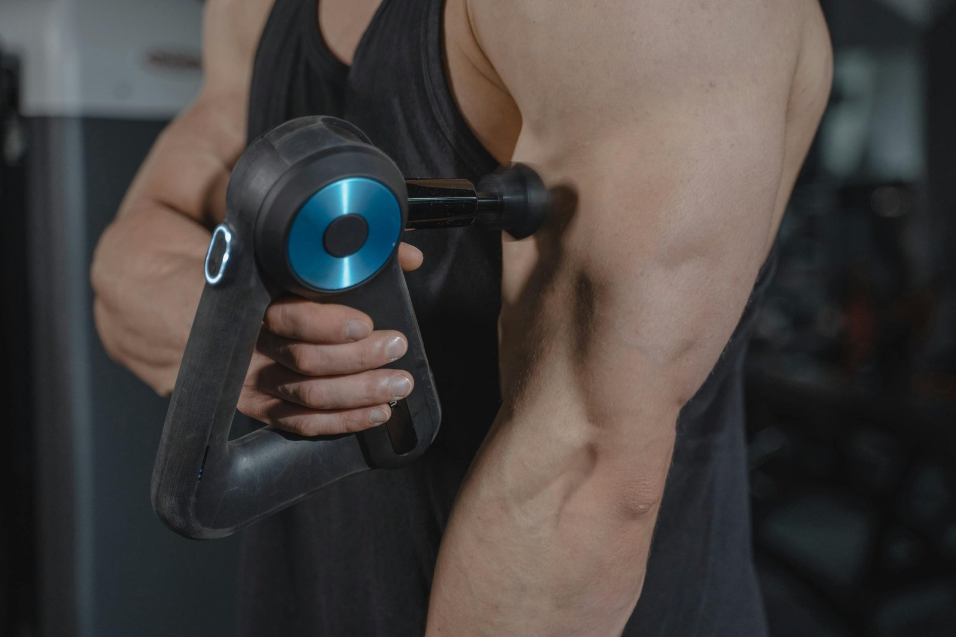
Looking at the picture, what's the actual width of the blue circular accent on massage gun near column 327, row 213?
A: 60 mm B: 106 mm
A: 60 mm
How far is it from the blue circular accent on massage gun near column 327, row 213 over to the metal shaft of massage gun near column 450, row 205?
A: 81 mm B: 195 mm C: 125 mm
A: 81 mm
need width of the metal shaft of massage gun near column 450, row 205
A: 25 mm B: 15 mm
A: 25 mm
